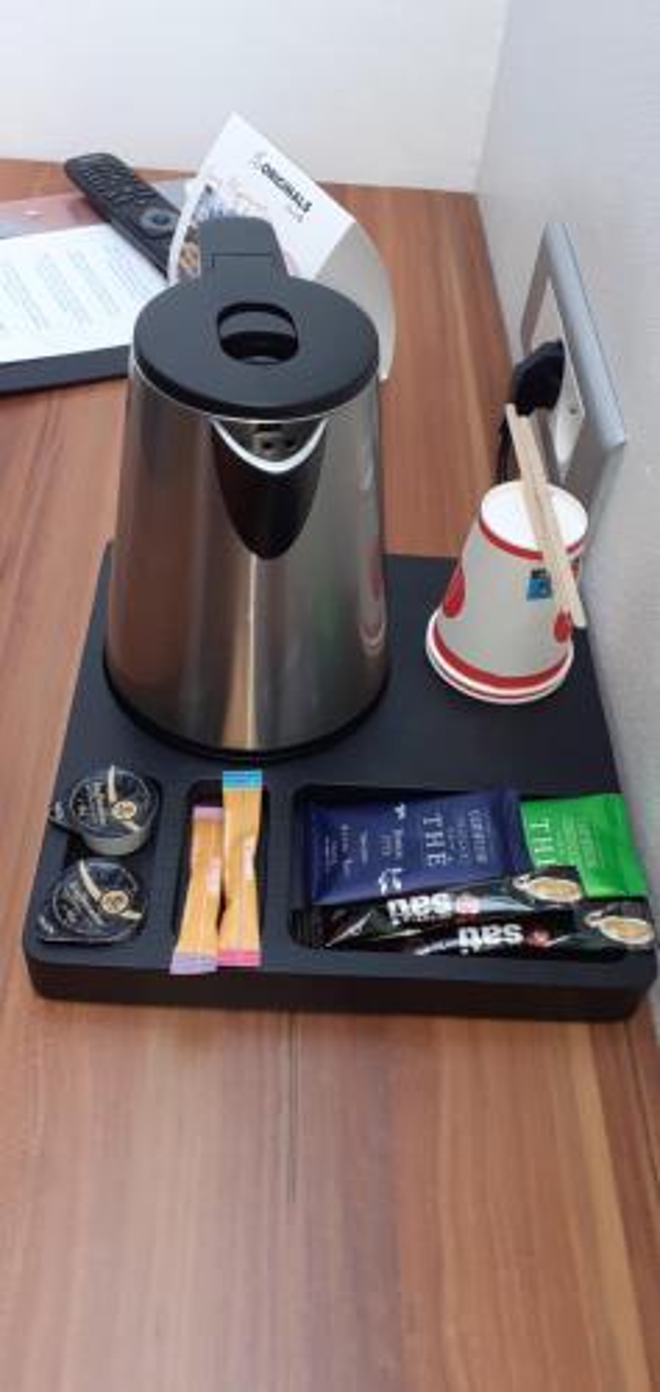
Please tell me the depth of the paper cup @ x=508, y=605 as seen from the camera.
72.7 cm.
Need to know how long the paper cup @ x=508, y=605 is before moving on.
9.1 cm.
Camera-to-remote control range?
105.4 cm.
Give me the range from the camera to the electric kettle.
64.6 cm.
